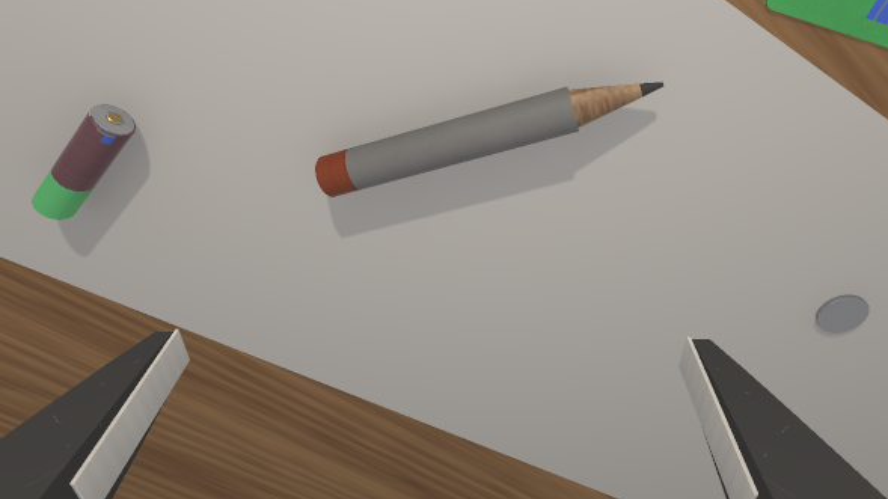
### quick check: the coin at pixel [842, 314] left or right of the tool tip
Right

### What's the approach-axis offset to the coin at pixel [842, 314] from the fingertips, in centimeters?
9.7 centimeters

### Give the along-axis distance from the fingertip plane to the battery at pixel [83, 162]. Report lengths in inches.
3.4 inches

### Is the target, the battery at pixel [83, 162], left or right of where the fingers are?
Left

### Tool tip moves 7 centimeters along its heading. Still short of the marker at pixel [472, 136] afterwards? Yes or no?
Yes

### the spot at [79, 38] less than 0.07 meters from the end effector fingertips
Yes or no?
No

